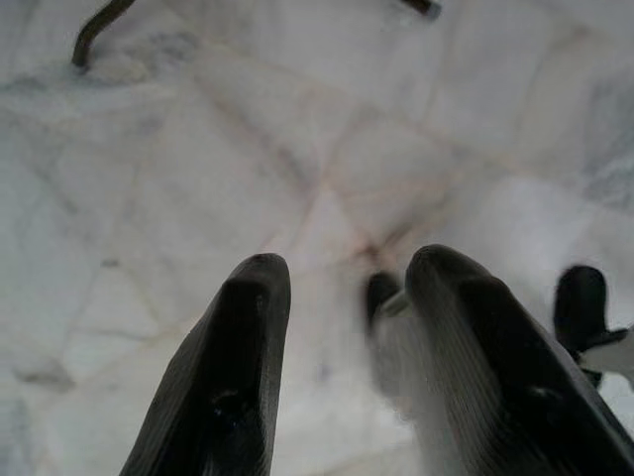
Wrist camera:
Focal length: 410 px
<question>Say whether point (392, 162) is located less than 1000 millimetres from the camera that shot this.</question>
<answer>Yes</answer>
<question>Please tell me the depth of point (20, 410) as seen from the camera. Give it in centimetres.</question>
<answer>74.1 centimetres</answer>
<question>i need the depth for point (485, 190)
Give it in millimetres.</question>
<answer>663 millimetres</answer>
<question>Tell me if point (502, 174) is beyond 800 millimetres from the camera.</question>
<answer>No</answer>
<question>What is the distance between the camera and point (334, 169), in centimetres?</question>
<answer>68.6 centimetres</answer>
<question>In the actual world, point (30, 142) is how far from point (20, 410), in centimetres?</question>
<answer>52.3 centimetres</answer>
